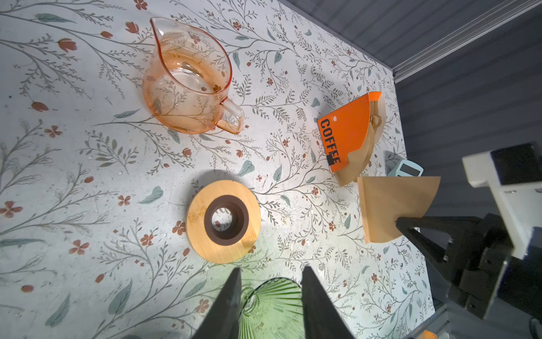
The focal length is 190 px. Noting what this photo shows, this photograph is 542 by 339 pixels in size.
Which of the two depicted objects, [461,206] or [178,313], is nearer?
[178,313]

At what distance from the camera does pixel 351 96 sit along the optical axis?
0.501 m

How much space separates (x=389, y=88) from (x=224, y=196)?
650 millimetres

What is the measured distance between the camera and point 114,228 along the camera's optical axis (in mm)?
210

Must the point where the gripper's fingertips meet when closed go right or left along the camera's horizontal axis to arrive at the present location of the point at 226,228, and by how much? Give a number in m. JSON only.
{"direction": "left", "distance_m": 0.063}

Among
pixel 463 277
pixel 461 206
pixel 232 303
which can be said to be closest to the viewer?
pixel 232 303

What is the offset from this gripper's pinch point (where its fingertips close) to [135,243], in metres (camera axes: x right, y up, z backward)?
(-0.154, -0.028, -0.123)

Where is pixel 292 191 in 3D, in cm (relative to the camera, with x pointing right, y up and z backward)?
(3.9, -3.8, -34.7)

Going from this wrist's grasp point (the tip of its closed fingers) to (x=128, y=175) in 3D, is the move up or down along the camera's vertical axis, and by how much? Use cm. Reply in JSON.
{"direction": "up", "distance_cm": 4.4}

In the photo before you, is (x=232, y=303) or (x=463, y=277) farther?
(x=463, y=277)

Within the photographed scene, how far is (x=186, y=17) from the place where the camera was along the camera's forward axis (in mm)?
297

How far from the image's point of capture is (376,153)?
514 mm

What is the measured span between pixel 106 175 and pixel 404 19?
0.746 m

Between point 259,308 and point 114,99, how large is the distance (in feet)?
1.039

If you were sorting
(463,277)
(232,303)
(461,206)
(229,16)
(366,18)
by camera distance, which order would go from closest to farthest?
(232,303), (463,277), (229,16), (366,18), (461,206)

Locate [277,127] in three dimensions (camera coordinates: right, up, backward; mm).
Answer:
(11, 73, -354)

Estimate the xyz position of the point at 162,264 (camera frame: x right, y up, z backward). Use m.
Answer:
(-0.130, -0.106, -0.227)

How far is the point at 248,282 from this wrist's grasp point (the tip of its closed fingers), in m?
0.212

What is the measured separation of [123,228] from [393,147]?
64.9 centimetres

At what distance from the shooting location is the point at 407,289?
477 mm

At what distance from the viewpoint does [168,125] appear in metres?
0.248

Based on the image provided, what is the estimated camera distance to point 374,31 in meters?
0.557

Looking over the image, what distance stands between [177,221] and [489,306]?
1.067 ft

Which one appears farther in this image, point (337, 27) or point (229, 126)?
point (337, 27)

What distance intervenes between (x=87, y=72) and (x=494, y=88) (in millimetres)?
871

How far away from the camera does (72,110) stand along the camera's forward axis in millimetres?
208

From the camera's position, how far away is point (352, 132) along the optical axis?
1.152 feet
